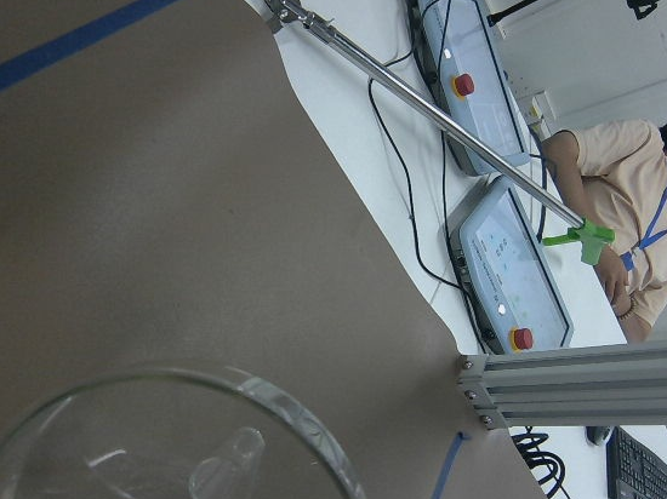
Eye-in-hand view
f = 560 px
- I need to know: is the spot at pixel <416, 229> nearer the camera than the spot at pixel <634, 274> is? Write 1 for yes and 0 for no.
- 1
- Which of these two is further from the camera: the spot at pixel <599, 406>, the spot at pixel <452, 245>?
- the spot at pixel <452, 245>
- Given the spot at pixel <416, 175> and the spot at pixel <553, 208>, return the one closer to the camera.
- the spot at pixel <416, 175>
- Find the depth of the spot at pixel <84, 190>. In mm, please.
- 276 mm
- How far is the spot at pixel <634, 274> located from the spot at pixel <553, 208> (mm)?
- 686 mm
